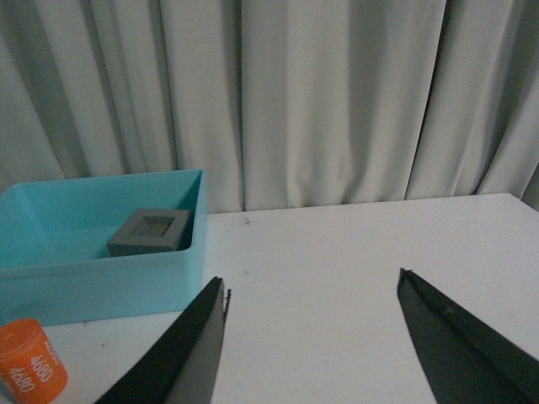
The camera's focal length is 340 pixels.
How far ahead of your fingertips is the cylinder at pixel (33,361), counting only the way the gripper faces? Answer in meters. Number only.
0.119
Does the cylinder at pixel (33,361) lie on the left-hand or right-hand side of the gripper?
left
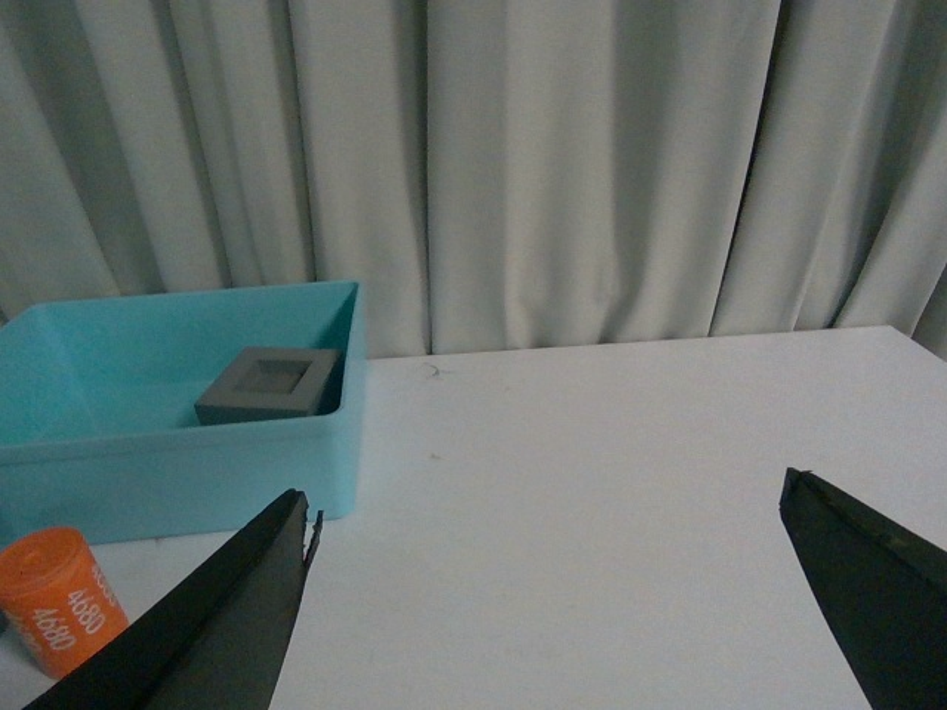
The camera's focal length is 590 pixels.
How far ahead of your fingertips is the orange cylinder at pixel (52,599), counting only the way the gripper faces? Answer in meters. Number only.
0.131
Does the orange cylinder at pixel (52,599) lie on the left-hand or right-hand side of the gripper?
left
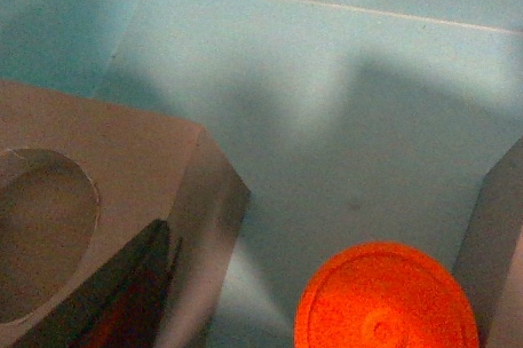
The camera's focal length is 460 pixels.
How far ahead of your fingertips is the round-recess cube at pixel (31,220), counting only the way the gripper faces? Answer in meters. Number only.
0.028
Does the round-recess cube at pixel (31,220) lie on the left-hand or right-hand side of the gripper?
left
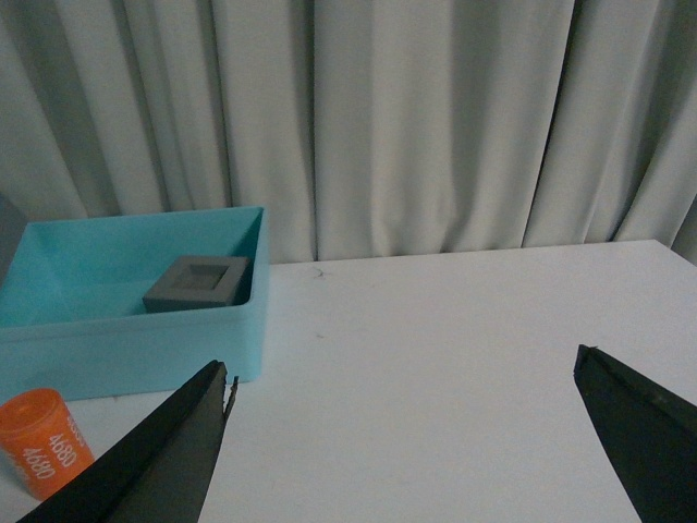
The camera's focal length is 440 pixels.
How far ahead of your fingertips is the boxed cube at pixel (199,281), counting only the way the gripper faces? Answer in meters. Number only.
0.332
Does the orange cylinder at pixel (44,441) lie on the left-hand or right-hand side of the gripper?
left
